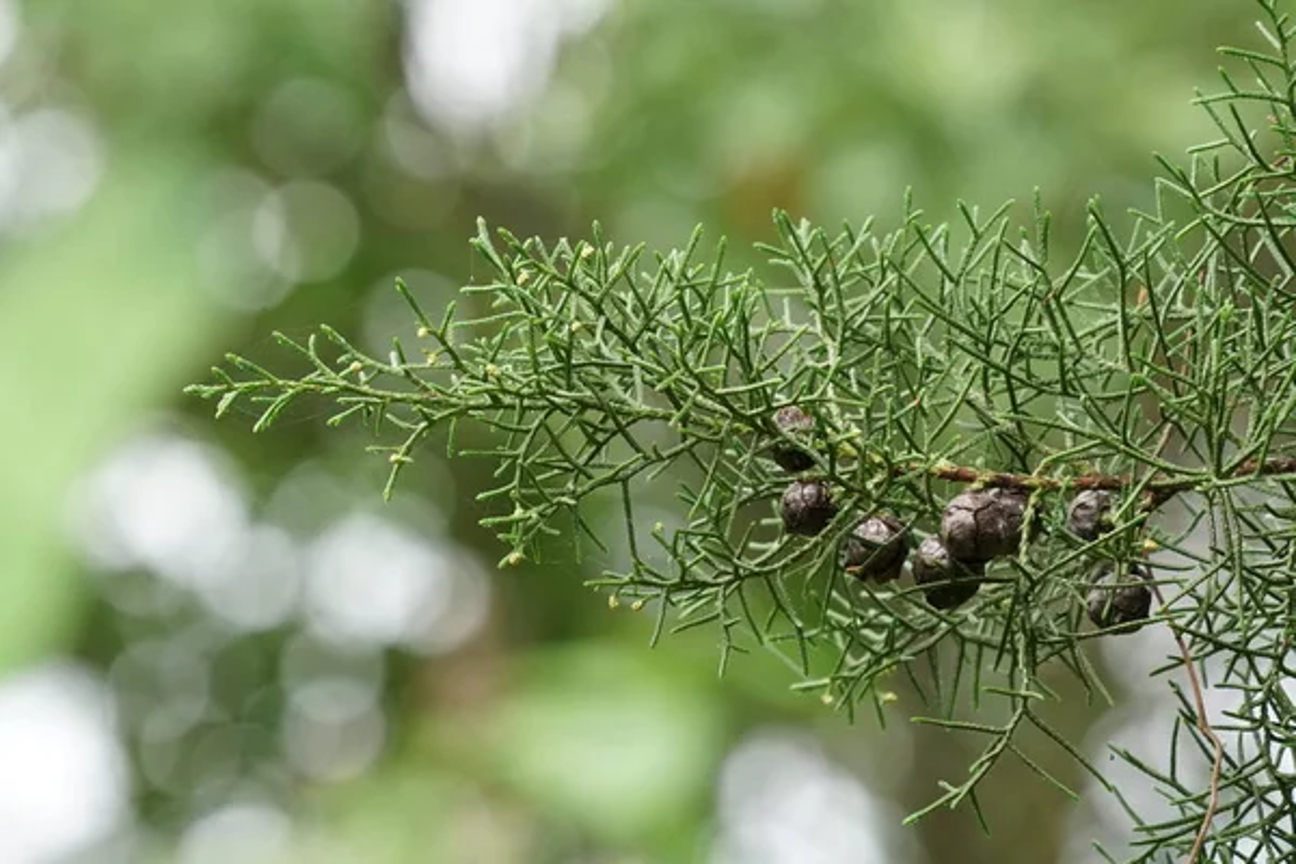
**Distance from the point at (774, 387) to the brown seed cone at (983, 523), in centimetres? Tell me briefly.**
Close to 3.5cm.

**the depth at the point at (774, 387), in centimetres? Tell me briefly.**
Close to 34.9cm.

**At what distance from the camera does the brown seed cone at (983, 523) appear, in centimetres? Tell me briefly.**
The brown seed cone at (983, 523) sits about 34.5cm away.

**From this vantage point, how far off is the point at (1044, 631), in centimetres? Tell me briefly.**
Its depth is about 36.4cm.

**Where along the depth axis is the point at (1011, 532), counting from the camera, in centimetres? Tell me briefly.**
Roughly 34.7cm from the viewpoint.

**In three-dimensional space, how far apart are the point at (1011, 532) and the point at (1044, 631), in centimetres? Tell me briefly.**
Close to 2.4cm.

